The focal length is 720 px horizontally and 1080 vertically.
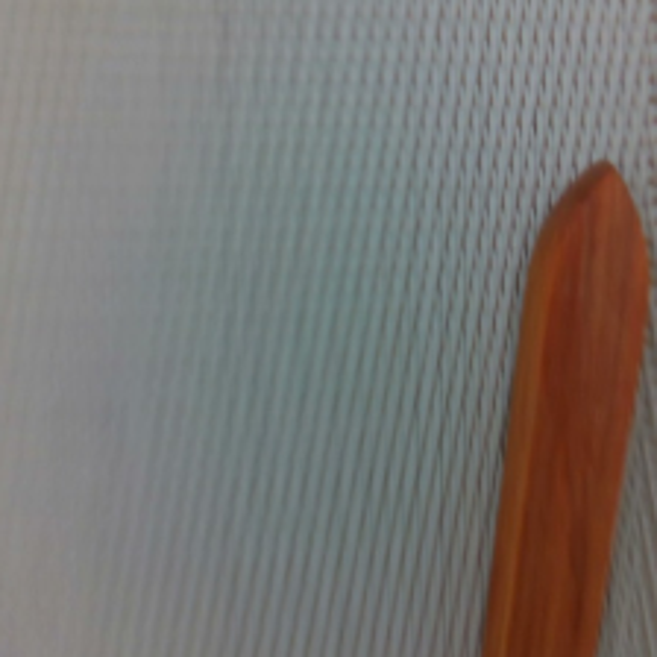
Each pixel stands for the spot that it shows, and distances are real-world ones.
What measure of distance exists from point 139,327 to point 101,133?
0.066 ft

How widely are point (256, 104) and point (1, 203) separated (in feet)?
0.127

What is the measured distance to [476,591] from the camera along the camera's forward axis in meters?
0.118

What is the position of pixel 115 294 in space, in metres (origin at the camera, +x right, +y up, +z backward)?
(-0.034, 0.003, -0.109)

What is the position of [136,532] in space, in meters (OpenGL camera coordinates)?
(-0.031, -0.021, -0.111)

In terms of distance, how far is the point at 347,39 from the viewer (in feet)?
0.370

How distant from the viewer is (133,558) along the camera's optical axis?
0.111m

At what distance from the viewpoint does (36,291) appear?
0.355 feet

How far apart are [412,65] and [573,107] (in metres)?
0.027

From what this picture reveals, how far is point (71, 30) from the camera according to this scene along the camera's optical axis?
0.107m

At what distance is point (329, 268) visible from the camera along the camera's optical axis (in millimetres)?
114

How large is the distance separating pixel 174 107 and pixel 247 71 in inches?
0.46

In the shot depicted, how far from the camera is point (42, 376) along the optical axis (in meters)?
0.109

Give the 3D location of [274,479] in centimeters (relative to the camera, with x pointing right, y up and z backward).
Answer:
(-1.0, -1.6, -11.4)

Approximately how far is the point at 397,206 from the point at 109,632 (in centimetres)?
6.3

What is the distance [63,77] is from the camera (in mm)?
107

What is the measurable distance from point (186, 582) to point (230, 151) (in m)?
0.045

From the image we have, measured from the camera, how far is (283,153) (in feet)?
0.368
